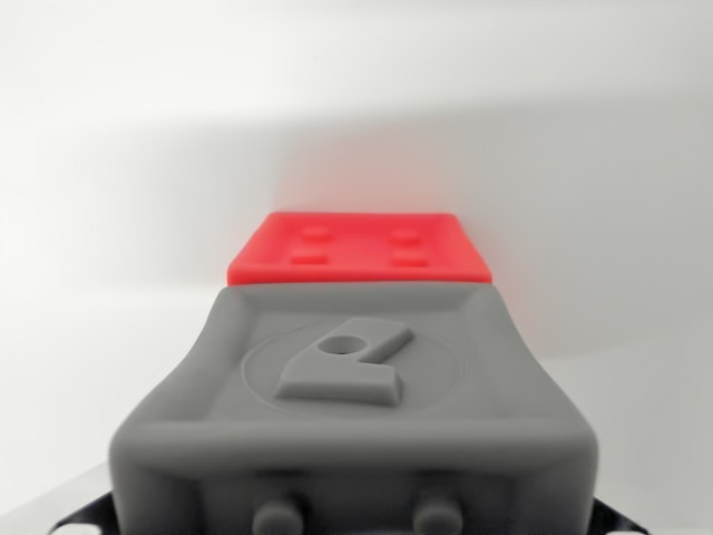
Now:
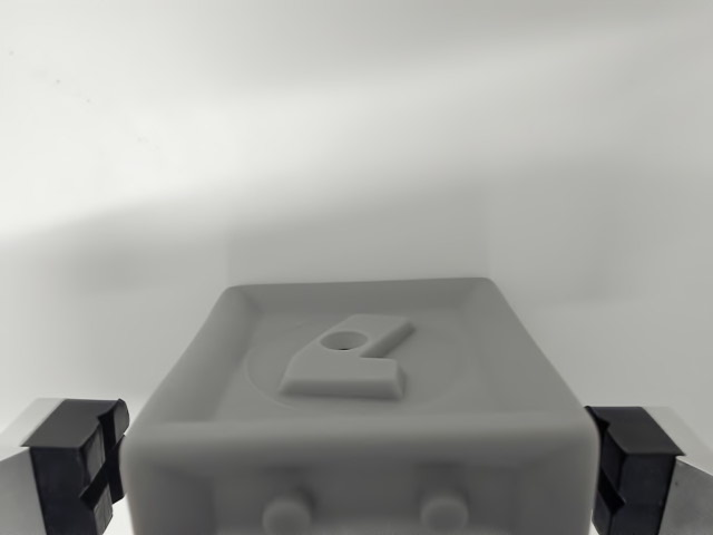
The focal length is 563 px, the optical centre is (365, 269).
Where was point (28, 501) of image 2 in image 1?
out of view
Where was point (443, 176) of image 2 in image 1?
out of view
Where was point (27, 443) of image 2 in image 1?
out of view
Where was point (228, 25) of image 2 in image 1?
out of view
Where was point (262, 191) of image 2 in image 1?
out of view
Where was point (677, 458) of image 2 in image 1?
out of view
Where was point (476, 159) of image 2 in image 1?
out of view
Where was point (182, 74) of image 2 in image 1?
out of view
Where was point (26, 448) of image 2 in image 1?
out of view
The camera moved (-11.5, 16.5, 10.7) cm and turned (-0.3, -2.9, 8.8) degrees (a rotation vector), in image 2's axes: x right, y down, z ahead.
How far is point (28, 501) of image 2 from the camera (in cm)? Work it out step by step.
Same point in image 1: out of view, so can't triangulate
Depth ≈ 8.6 cm
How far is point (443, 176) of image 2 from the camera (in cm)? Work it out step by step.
Same point in image 1: out of view, so can't triangulate
Depth ≈ 10.7 cm
